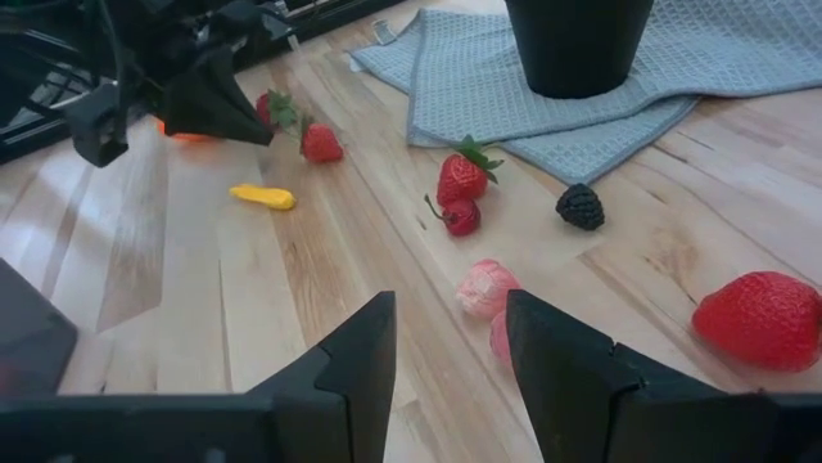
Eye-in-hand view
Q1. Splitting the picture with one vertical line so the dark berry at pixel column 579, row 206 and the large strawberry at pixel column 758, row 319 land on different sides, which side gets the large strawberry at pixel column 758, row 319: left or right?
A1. Right.

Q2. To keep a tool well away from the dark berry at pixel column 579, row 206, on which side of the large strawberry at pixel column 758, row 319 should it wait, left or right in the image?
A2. Right.

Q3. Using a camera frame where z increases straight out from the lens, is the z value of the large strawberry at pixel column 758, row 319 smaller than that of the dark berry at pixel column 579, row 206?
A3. Yes.

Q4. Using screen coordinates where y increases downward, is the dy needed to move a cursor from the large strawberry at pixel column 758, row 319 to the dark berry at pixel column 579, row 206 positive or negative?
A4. Negative.

